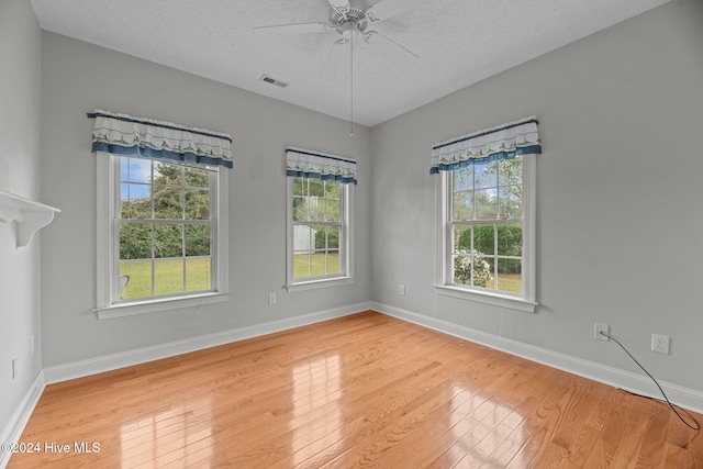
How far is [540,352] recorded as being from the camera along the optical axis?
2.75m

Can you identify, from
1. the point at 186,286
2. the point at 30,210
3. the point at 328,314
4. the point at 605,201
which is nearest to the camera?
the point at 30,210

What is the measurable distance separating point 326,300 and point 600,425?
9.39 ft

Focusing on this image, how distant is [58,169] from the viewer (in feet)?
7.94

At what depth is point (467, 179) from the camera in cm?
344

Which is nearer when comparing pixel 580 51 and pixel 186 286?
pixel 580 51

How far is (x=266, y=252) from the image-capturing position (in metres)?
3.51

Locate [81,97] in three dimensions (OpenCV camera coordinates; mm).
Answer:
(-2186, -1113, 2504)

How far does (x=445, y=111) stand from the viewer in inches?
139

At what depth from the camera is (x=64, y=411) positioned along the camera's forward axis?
2.02m

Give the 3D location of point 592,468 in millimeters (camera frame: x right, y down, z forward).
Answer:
(1200, 1164, 1537)

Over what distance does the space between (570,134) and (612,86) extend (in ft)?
1.33

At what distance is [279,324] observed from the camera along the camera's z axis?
3604mm

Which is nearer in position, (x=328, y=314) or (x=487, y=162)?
(x=487, y=162)

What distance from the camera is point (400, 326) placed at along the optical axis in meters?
3.75

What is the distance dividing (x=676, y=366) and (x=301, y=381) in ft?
8.65

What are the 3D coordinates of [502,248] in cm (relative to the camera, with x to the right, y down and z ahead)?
(153, 14, 312)

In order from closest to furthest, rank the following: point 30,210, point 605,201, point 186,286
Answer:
point 30,210, point 605,201, point 186,286

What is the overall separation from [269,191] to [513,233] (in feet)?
8.58

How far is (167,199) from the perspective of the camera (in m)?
2.96

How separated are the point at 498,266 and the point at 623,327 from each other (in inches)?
41.9

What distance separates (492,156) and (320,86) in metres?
1.94
